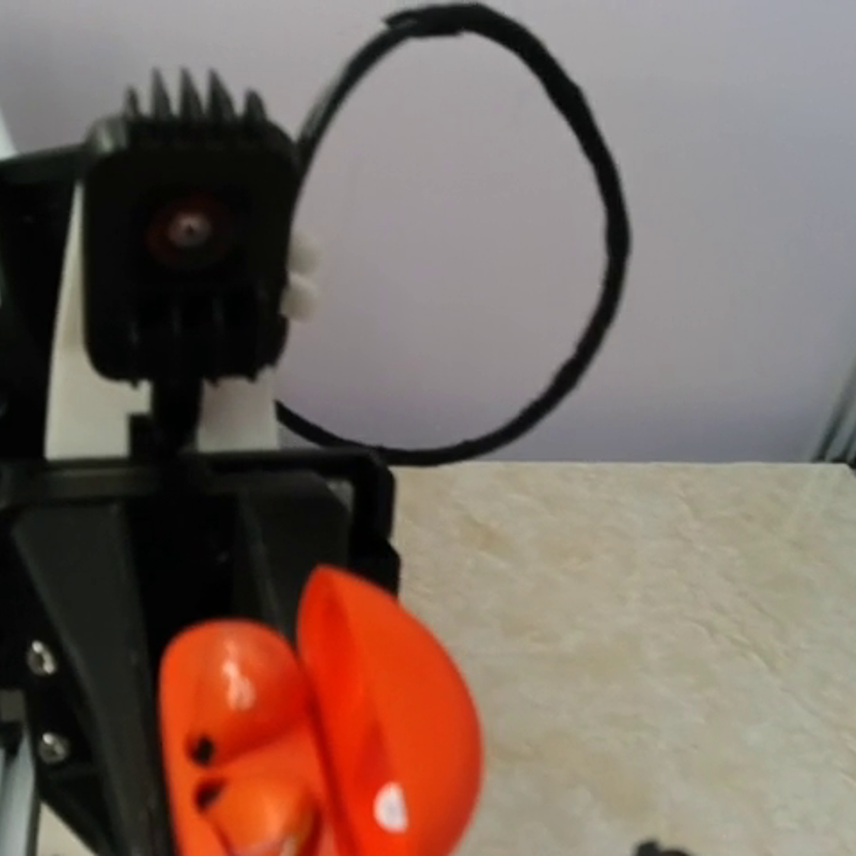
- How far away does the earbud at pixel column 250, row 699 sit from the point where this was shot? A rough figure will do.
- The earbud at pixel column 250, row 699 sits 5 inches from the camera.
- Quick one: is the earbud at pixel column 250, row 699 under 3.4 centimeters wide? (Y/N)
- Y
